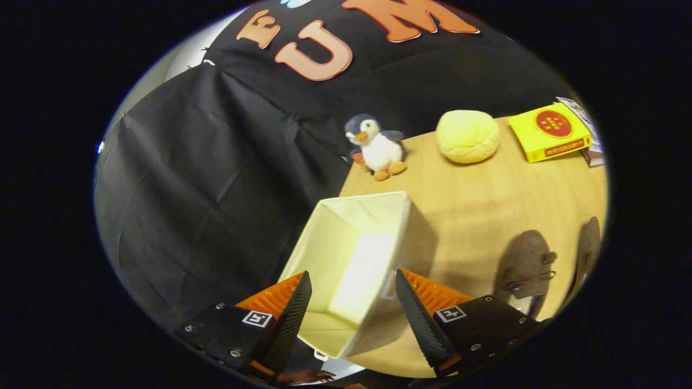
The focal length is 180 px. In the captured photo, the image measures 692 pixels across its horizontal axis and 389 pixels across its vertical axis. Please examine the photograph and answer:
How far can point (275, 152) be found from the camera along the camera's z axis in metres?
0.84

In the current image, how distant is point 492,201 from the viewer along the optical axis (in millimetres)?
280

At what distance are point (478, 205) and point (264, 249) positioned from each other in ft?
2.73

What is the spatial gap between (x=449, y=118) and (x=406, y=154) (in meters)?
0.23

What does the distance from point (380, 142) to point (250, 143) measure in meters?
0.67

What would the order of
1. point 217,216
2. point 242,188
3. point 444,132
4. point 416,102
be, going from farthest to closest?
1. point 242,188
2. point 217,216
3. point 416,102
4. point 444,132

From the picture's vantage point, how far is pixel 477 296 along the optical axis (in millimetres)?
196

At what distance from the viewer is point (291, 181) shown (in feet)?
3.00

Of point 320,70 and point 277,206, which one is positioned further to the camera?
point 277,206

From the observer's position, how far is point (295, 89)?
672 mm

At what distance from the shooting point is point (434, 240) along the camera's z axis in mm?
308

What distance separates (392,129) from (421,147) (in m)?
0.23

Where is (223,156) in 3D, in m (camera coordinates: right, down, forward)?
(-0.598, -0.243, 0.649)

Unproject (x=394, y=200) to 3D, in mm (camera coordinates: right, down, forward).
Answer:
(62, -2, 251)

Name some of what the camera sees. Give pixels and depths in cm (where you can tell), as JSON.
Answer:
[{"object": "yellow book", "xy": [548, 132]}, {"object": "cream fabric storage box", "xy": [331, 243], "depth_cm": 37.3}, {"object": "wooden table", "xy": [486, 188], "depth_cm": 30.3}, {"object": "round yellow cushion", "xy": [467, 136], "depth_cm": 30.1}, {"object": "plush penguin", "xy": [377, 146], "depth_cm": 48.8}]

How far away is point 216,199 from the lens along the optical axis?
608 mm

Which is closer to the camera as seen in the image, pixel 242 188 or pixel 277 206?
pixel 242 188

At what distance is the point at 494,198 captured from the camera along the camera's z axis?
0.28 metres
